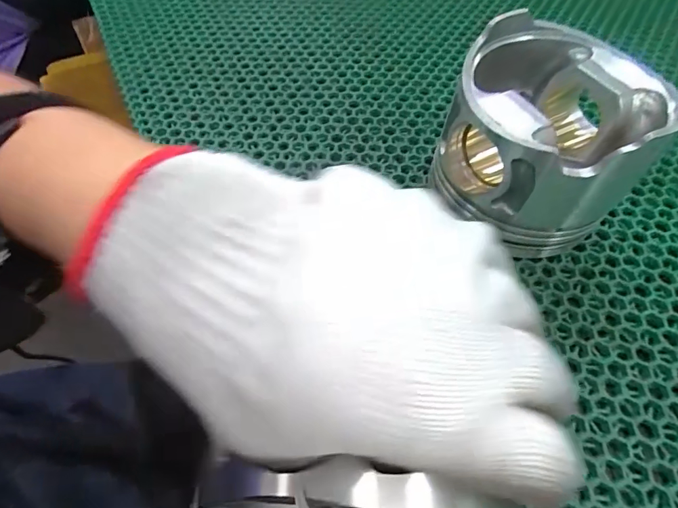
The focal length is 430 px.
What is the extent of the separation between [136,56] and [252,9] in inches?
5.11

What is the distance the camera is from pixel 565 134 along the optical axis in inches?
11.30

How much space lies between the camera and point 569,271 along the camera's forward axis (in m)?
0.286

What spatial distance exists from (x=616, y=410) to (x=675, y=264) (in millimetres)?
115

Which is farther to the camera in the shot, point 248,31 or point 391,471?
point 248,31

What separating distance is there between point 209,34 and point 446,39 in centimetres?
23.0

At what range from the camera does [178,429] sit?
0.433 metres

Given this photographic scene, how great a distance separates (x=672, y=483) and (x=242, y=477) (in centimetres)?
21.8

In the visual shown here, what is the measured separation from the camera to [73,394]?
0.367 m

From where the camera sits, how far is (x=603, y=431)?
0.771 ft

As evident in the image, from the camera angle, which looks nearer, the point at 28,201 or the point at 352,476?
the point at 352,476

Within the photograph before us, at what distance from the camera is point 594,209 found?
0.846 feet

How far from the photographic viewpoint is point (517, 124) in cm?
23.7

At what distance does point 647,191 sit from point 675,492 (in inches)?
7.81

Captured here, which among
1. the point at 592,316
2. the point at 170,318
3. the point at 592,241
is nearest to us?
the point at 170,318

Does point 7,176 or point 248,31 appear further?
point 248,31

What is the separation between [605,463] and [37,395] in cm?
41.1

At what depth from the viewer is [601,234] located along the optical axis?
11.98 inches

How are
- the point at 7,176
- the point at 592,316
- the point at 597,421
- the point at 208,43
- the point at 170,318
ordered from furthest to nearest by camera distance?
the point at 208,43, the point at 592,316, the point at 597,421, the point at 7,176, the point at 170,318

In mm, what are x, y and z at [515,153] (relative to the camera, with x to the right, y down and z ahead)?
(89, -52, 230)

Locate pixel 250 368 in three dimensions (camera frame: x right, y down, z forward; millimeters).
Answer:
(-21, 27, 99)

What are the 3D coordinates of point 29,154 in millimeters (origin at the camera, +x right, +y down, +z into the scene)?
(-107, -35, 140)

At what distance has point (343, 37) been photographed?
0.420 metres
